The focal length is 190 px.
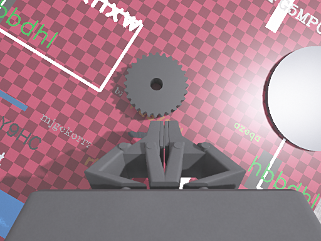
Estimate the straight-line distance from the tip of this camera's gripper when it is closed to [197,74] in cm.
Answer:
7.6

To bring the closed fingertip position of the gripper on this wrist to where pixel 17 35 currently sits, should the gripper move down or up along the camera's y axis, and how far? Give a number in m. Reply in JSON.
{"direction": "up", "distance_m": 0.085}

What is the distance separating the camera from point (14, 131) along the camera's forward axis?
168 mm

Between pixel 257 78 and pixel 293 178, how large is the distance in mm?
100

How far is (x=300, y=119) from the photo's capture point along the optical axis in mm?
179

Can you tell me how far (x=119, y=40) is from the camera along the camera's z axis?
176mm

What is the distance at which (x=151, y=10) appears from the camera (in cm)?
17.9

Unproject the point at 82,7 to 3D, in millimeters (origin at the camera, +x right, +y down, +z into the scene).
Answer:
(-71, -104, 175)

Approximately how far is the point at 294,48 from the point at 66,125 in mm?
227

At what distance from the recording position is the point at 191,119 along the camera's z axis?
0.581 feet

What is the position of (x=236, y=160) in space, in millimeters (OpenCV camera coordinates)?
(70, 38, 178)

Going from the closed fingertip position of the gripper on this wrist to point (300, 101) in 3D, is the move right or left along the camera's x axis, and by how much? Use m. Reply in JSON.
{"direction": "right", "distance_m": 0.128}

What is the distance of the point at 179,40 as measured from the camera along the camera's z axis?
179mm

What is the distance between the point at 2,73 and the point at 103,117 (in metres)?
0.095

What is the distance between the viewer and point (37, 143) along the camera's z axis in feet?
0.553

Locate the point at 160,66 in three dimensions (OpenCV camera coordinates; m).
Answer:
(0.000, -0.044, 0.158)

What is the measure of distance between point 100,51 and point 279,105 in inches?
6.79

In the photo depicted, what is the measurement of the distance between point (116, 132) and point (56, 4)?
0.128m

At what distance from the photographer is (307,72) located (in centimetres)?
18.1

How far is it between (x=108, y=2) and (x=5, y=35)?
0.096m

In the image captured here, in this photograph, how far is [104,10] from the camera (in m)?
0.176

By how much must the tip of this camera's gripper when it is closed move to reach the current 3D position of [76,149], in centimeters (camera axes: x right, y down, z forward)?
(-7.7, 1.6, 3.7)
